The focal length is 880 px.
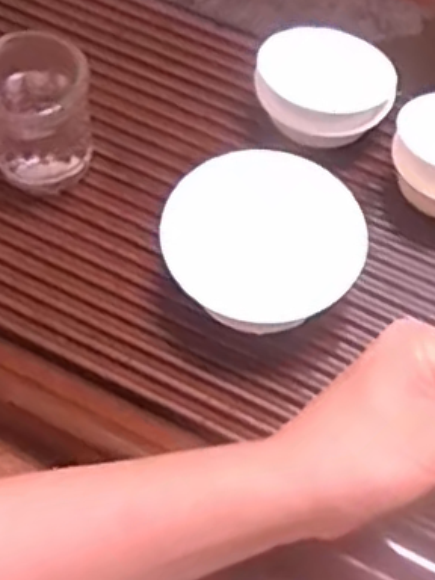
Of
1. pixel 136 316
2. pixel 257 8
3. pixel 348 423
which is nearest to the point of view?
pixel 348 423

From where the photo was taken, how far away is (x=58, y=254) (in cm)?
44.6

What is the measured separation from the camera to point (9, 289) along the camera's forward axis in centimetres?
43.5

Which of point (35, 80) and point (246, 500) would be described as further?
point (35, 80)

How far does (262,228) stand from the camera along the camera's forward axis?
0.395 metres

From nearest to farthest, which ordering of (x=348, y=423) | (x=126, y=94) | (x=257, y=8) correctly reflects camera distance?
(x=348, y=423) → (x=126, y=94) → (x=257, y=8)

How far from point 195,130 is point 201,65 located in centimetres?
4.5

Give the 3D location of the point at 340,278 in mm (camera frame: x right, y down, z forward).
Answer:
(54, -5, 385)

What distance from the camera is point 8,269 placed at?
44.1 centimetres

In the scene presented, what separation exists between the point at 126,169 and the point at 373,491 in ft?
0.735

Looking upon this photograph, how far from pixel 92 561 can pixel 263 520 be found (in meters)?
0.067

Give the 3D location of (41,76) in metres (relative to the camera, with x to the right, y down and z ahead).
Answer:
(-0.090, -0.109, 0.449)

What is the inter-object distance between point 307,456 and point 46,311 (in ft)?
0.528

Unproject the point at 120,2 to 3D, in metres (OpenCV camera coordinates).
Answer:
(-0.058, -0.171, 0.518)

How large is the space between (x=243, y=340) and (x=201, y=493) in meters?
0.103

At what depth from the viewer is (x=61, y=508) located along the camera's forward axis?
34.9 centimetres

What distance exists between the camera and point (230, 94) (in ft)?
1.649

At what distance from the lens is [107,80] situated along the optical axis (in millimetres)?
479

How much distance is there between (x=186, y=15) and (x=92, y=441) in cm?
26.2

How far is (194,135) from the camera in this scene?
19.25 inches

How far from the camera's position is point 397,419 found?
1.090ft

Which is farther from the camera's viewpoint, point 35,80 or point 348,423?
point 35,80

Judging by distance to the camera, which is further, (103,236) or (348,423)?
(103,236)
